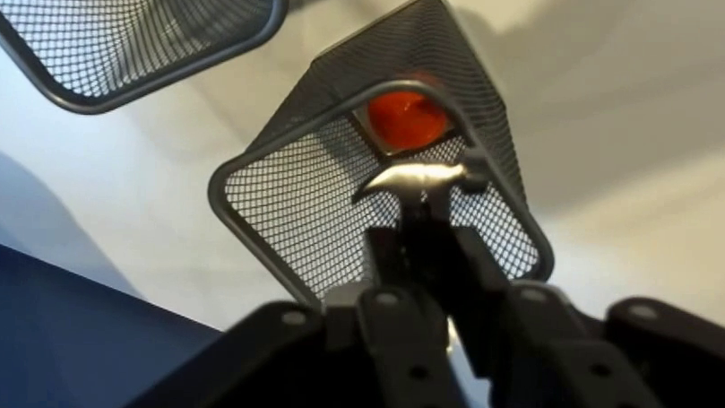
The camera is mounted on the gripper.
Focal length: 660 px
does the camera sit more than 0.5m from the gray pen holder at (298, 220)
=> no
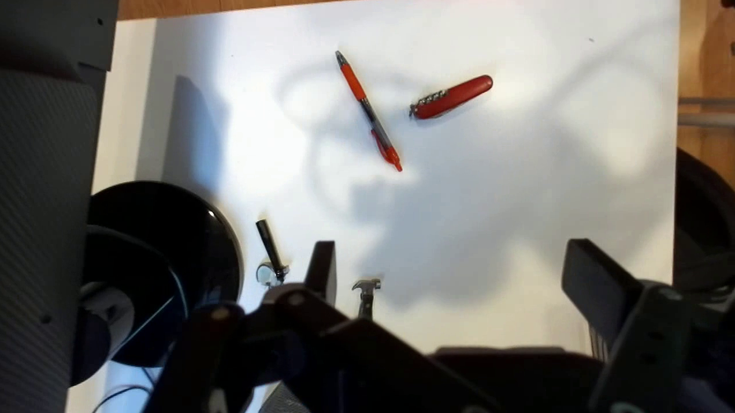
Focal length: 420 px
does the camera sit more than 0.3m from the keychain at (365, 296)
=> yes
